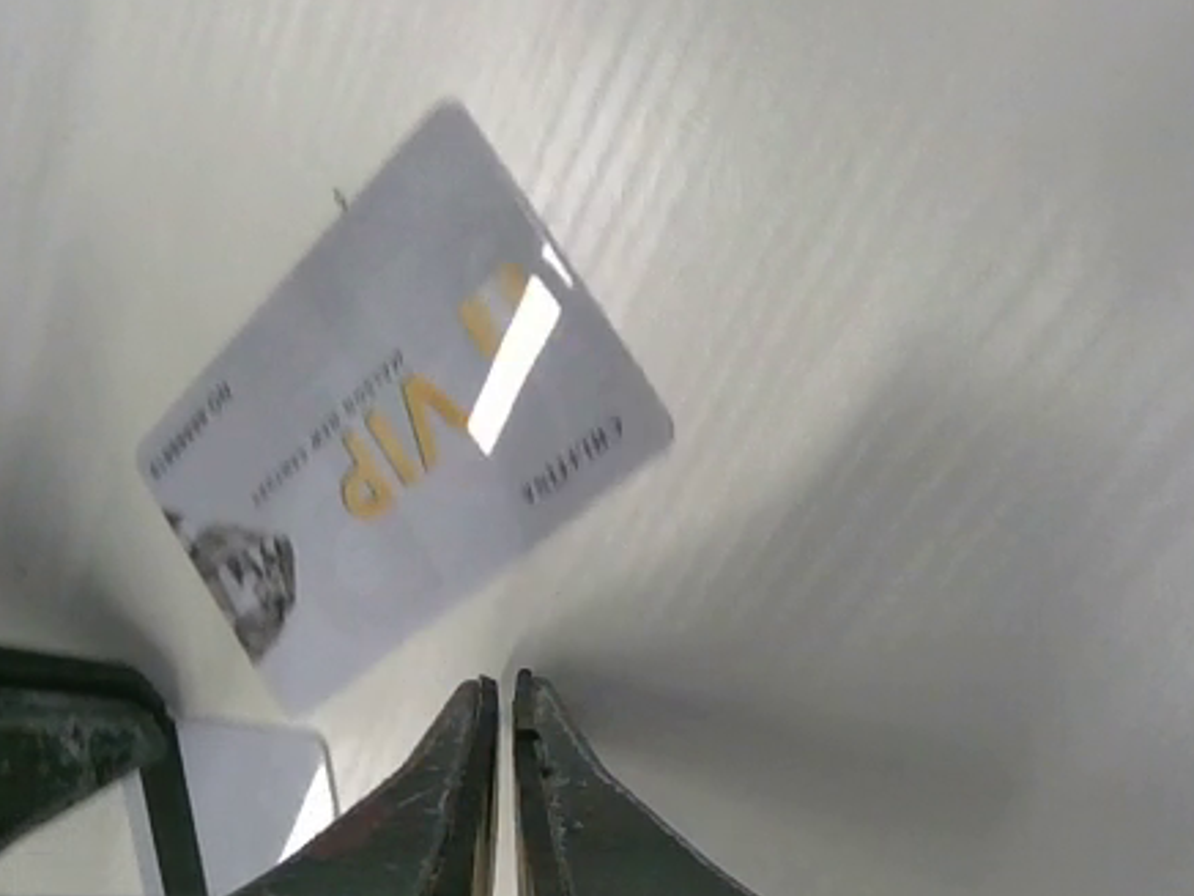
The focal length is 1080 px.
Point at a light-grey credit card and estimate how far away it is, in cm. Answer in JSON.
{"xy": [434, 395], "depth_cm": 14.8}
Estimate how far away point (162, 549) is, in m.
0.183
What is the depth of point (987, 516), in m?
0.115
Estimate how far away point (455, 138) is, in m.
0.137
